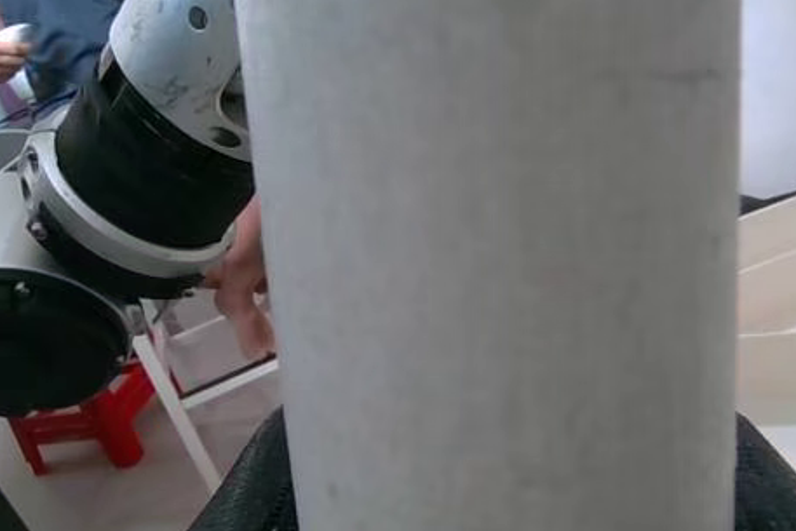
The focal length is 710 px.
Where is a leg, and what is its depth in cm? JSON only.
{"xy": [516, 303], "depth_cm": 5.5}
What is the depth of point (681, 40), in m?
0.054
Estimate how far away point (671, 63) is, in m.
0.054
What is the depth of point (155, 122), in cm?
20.4
